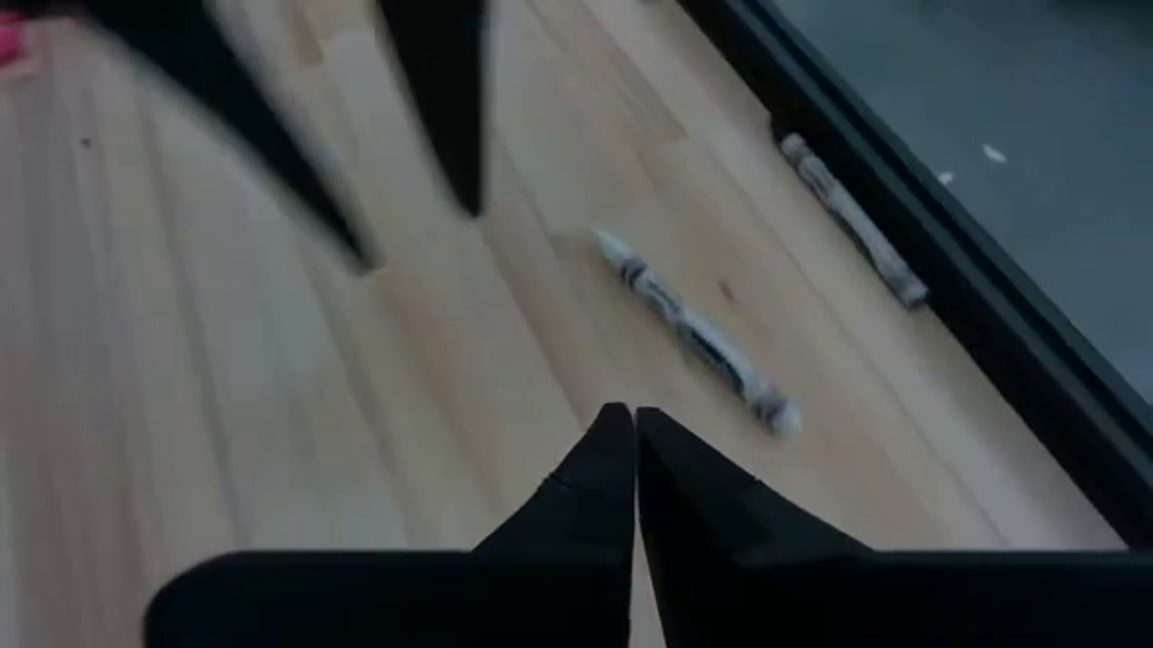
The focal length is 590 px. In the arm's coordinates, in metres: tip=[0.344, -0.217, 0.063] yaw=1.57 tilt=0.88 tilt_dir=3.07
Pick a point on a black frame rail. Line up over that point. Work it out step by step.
Black frame rail: at (1087, 414)
Spot straight below the gripper: (603, 507)
Error right in the picture ~ 0.140 m
Error up in the picture ~ 0.024 m
Picture right, in the arm's axes = (cos(yaw), sin(yaw)) = (cos(1.57), sin(1.57)) = (0.001, 1.000)
Picture up, in the arm's axes = (-sin(yaw), cos(yaw)) = (-1.000, 0.001)
Move = error right * picture right + error up * picture up = 0.140 * (0.001, 1.000) + 0.024 * (-1.000, 0.001) = (-0.024, 0.140) m
Goal = tip + move = (0.344, -0.217) + (-0.024, 0.140) = (0.320, -0.077) m
Length of the move = sqrt((-0.024)**2 + 0.140**2) = 0.142 m
Lined up already (within 0.02 m)? 0.142 >= 0.02, so no
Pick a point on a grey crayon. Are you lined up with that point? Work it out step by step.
Grey crayon: at (775, 411)
Spot straight below the gripper: (603, 507)
Error right in the picture ~ 0.052 m
Error up in the picture ~ 0.028 m
Picture right, in the arm's axes = (cos(yaw), sin(yaw)) = (cos(1.57), sin(1.57)) = (0.001, 1.000)
Picture up, in the arm's axes = (-sin(yaw), cos(yaw)) = (-1.000, 0.001)
Move = error right * picture right + error up * picture up = 0.052 * (0.001, 1.000) + 0.028 * (-1.000, 0.001) = (-0.028, 0.052) m
Goal = tip + move = (0.344, -0.217) + (-0.028, 0.052) = (0.316, -0.165) m
Length of the move = sqrt((-0.028)**2 + 0.052**2) = 0.059 m
Lined up (within 0.02 m)? 0.059 >= 0.02, so no
